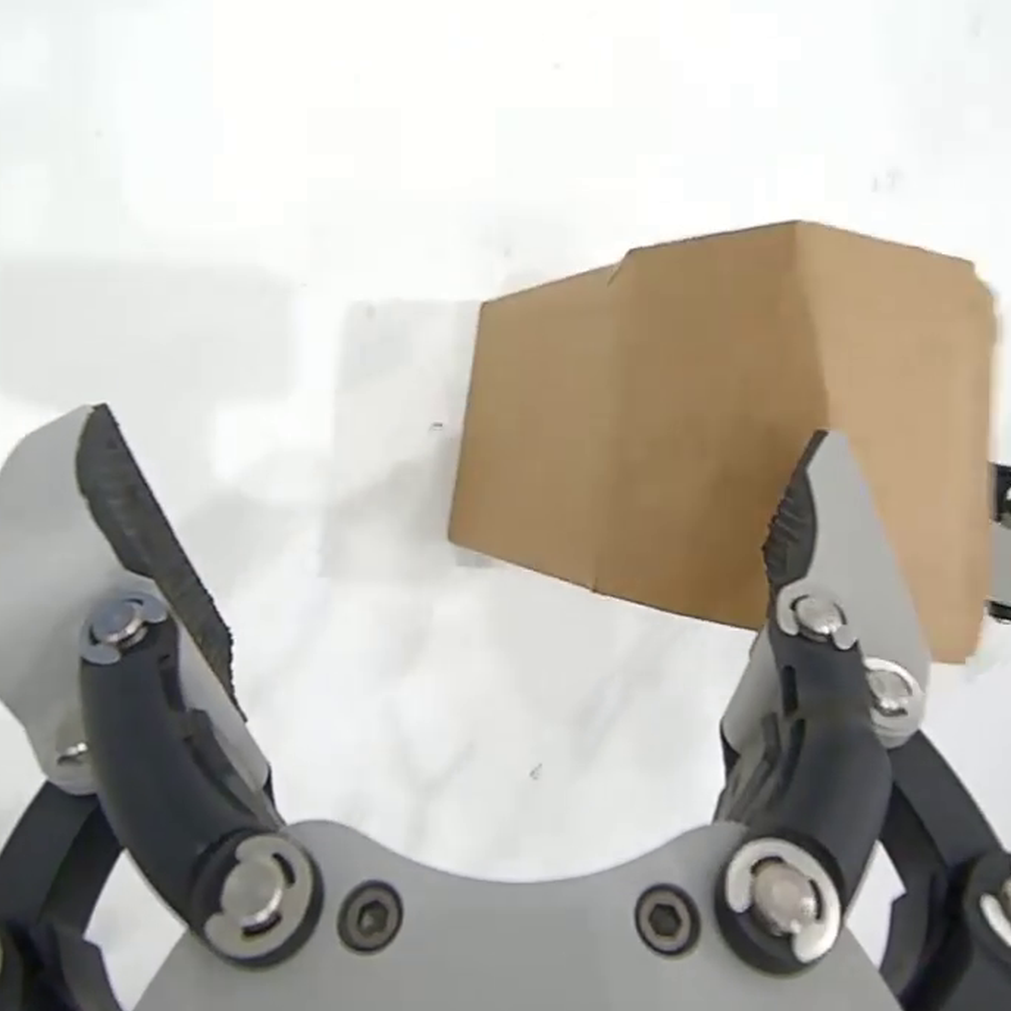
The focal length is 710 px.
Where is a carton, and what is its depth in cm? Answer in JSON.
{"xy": [720, 432], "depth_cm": 13.2}
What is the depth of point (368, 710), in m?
0.209
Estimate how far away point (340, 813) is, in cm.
20.2
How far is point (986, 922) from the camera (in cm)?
6.8
